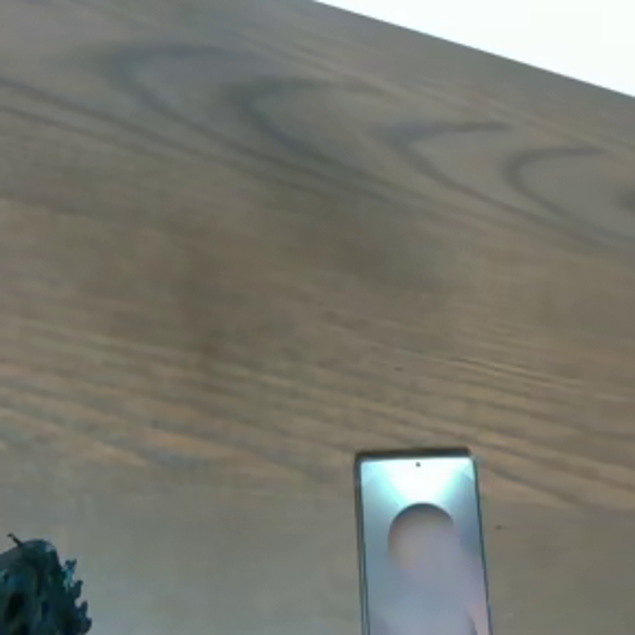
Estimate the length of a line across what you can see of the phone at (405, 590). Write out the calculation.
True size: about 7.6 cm
Opposite edges: (361, 593), (483, 586)
Apparent size = sqrt((483 - 361)^2 + (593 - 586)^2) = 122 px
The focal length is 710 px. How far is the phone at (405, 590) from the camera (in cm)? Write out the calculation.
Distance from the camera = focal length * true size / apparent size = 710 * 7.6 / 122 = 44.2 cm
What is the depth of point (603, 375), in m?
0.510
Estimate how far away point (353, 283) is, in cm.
46.6
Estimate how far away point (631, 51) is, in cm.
56.0
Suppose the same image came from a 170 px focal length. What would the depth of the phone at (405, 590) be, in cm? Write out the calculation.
Distance from the camera = focal length * true size / apparent size = 170 * 7.6 / 122 = 10.6 cm
